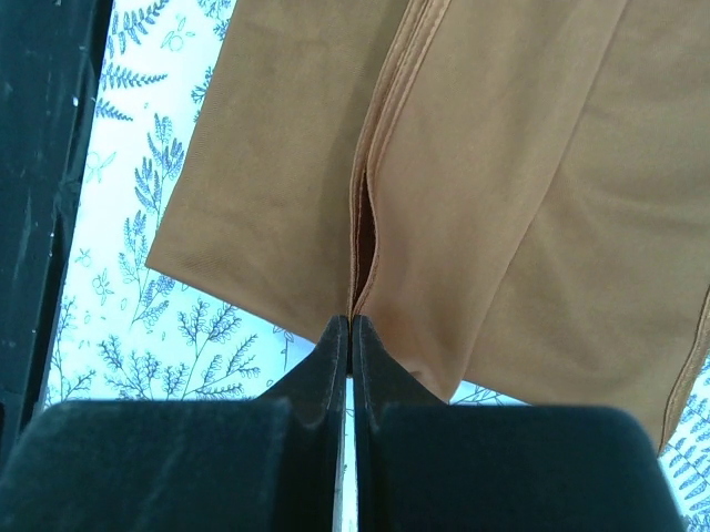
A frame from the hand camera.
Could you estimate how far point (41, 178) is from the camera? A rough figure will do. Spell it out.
twenty-three centimetres
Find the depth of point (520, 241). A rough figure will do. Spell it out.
eighteen centimetres
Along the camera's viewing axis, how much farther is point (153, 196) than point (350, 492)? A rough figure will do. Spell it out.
twelve centimetres
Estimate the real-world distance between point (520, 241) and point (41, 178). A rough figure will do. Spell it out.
twenty-four centimetres
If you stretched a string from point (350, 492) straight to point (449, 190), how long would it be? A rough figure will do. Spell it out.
twelve centimetres
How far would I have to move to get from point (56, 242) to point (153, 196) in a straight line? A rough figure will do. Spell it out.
six centimetres
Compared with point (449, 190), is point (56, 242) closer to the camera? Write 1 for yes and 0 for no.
0
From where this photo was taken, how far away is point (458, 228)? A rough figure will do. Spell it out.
eighteen centimetres
